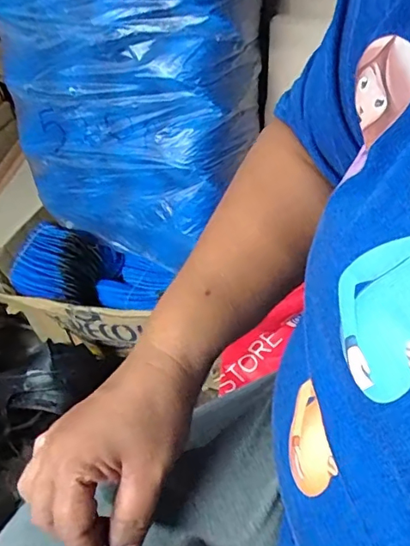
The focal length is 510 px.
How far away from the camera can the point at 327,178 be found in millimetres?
329

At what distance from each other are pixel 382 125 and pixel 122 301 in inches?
24.33

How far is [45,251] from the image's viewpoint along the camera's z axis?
2.689 feet

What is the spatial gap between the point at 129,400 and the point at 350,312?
152 mm

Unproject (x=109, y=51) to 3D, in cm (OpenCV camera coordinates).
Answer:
(-11.1, -26.4, 62.8)

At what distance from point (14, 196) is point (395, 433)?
99.0cm

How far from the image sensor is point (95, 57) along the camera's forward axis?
0.64m

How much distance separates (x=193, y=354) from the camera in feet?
1.01

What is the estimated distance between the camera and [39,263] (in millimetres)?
823

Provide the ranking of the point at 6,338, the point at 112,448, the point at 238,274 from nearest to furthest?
the point at 112,448
the point at 238,274
the point at 6,338

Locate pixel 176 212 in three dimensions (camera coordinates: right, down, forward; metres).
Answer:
(-0.035, -0.082, 0.704)

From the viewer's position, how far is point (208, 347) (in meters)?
0.31

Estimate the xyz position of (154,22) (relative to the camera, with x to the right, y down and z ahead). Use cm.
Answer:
(-5.5, -28.3, 59.0)

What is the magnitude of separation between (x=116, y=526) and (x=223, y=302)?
0.455ft

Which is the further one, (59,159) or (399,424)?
(59,159)

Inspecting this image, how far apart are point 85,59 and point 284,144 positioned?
1.370 ft

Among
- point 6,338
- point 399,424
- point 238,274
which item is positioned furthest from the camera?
point 6,338

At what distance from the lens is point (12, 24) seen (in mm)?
705

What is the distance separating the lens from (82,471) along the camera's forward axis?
0.28m

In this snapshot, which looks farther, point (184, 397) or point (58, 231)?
point (58, 231)

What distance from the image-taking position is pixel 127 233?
780 mm

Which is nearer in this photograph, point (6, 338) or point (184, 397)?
point (184, 397)

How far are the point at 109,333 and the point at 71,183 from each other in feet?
0.77
